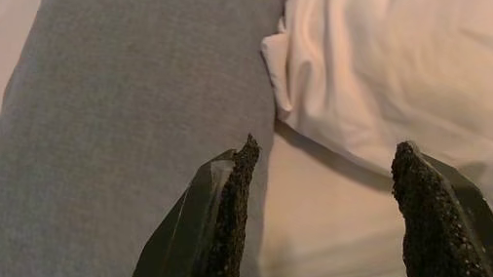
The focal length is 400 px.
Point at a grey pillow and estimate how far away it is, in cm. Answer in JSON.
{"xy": [132, 81], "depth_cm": 26.4}
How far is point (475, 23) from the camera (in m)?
0.252
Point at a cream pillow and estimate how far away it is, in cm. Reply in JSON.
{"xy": [442, 52], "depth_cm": 25.8}
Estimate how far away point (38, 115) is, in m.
0.267
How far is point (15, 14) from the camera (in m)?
0.474
